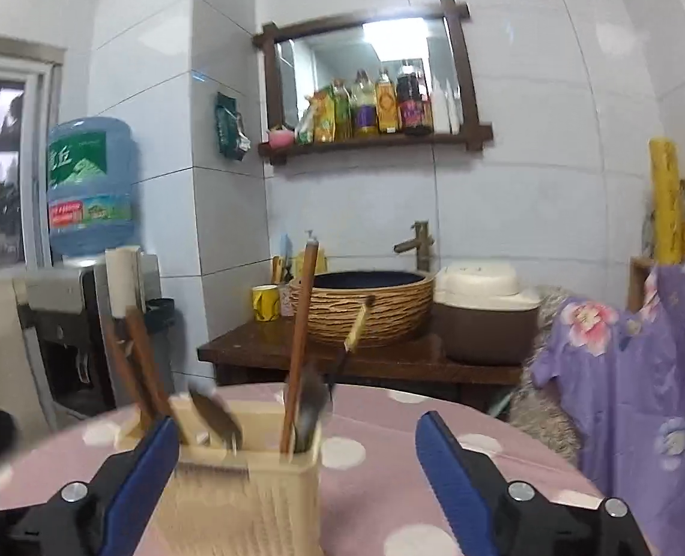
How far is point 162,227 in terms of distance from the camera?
96.7 cm

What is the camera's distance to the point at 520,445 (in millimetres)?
422

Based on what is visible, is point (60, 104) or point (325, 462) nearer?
point (325, 462)

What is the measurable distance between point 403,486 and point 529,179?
1034mm

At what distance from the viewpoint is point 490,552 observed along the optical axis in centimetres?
6.0

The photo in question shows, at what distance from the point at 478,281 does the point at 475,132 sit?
593 mm

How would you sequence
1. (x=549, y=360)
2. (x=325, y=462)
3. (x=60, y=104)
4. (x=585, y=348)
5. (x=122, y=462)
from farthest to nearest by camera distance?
(x=60, y=104), (x=549, y=360), (x=585, y=348), (x=325, y=462), (x=122, y=462)

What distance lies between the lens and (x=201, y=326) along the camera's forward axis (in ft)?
3.20

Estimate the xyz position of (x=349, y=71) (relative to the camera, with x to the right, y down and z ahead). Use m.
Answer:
(0.046, -0.733, 1.162)

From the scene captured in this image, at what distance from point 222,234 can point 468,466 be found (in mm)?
1057

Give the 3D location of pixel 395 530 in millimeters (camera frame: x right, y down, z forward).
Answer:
(61, 244, 298)

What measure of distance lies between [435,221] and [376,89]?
463 mm

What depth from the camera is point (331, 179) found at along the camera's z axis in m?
1.23

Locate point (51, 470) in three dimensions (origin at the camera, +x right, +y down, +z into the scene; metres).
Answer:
(-0.398, 0.259, 0.338)

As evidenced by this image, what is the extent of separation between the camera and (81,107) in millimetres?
986

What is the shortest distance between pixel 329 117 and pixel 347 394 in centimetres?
87.7

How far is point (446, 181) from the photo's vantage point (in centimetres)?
113.4

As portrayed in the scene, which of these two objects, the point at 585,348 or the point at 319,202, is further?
the point at 319,202

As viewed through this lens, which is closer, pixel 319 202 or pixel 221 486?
pixel 221 486

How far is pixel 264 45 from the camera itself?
46.34 inches

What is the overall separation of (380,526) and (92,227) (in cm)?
93.0

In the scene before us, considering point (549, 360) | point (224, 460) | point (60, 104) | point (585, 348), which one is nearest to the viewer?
point (224, 460)

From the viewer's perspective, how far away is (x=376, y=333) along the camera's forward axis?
837 millimetres
